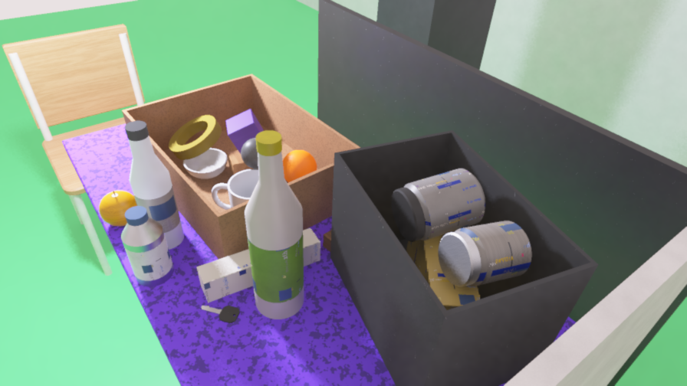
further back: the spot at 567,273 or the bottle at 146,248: bottle at 146,248
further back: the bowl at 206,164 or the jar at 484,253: bowl
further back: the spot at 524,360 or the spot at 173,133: spot at 173,133
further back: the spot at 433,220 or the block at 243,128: block at 243,128
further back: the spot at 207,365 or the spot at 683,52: spot at 683,52
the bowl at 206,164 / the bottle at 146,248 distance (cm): 33.2
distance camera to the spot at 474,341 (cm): 51.2
